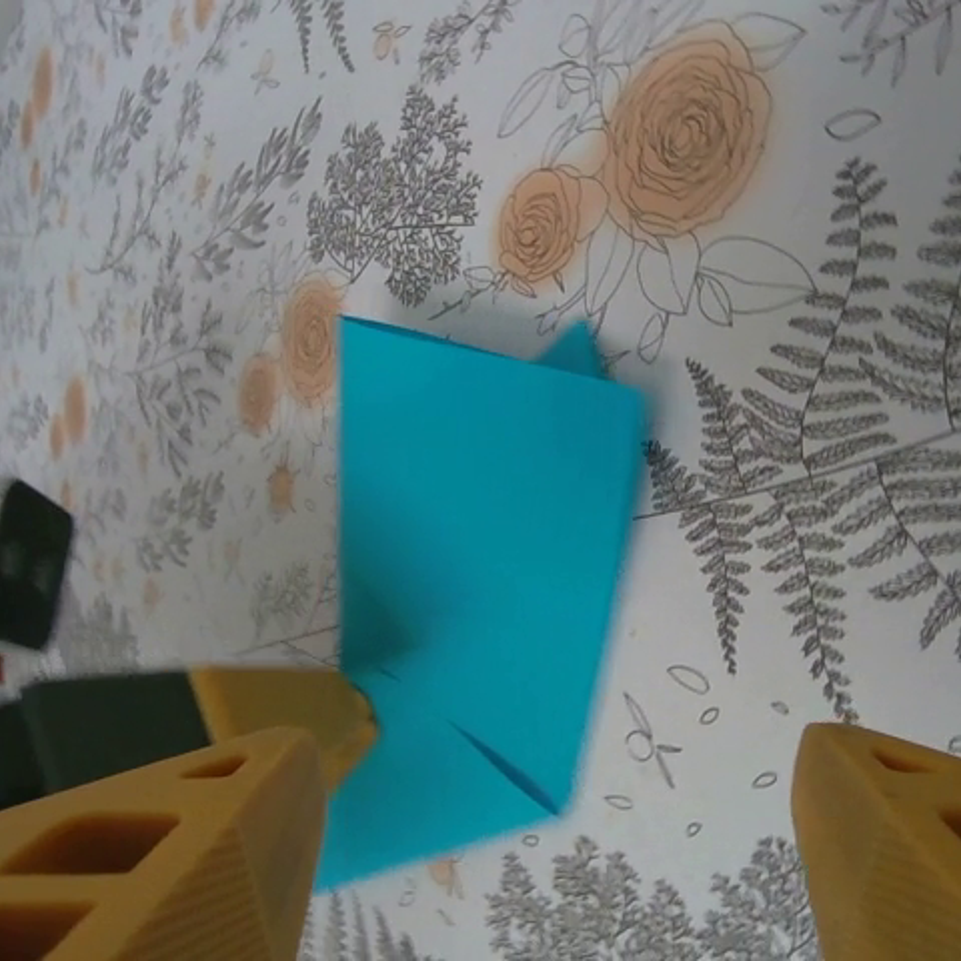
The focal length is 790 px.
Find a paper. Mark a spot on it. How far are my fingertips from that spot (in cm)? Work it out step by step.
Where the fingertips would meet: pixel (559, 766), depth: about 9.4 cm
Paper: pixel (483, 543), depth: about 19.4 cm
Forward = object depth - fingertip depth = 19.4 - 9.4 = 10.0 cm
Right of the fingertips: about -1.8 cm
Down from the fingertips: about -1.8 cm
Distance = sqrt(forward^2 + right^2 + down^2) = sqrt(10.0^2 + (-1.8)^2 + (-1.8)^2) = 10.3 cm
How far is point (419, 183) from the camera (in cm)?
21.6
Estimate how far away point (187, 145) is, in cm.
32.4
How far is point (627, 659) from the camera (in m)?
0.17
